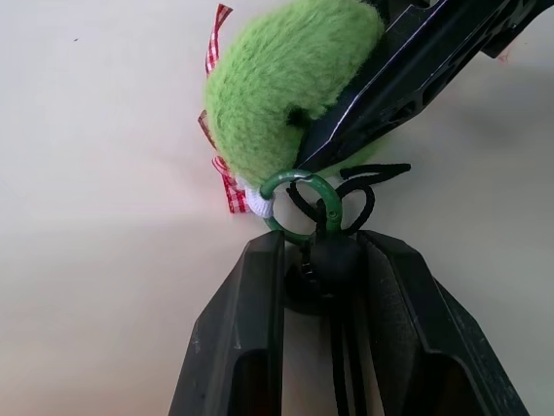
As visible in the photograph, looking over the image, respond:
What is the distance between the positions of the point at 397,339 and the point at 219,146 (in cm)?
5.9

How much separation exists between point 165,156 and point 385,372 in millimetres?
93

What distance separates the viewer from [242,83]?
8.9 cm

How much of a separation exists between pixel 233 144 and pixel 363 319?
0.177 feet

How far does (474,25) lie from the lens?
88 mm

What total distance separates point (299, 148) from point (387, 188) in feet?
0.11

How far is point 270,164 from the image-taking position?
99 mm

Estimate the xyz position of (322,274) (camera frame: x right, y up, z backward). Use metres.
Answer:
(0.011, -0.016, -0.092)

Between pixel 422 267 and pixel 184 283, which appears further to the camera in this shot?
pixel 184 283

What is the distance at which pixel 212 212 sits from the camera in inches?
4.57

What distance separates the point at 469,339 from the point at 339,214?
0.146 ft

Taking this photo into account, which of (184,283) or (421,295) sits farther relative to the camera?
(184,283)

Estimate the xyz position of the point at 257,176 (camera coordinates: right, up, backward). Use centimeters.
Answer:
(-0.5, 0.8, -10.0)

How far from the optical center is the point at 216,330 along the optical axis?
6.6cm

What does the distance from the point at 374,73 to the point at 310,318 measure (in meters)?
0.06

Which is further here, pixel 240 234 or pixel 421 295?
pixel 240 234

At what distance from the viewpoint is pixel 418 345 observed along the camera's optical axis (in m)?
0.06

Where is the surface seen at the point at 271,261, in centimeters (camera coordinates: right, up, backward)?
(-0.1, -1.1, -7.9)

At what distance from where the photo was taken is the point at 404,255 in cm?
7.7

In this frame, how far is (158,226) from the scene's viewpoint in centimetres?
11.3

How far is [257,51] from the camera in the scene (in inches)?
3.48
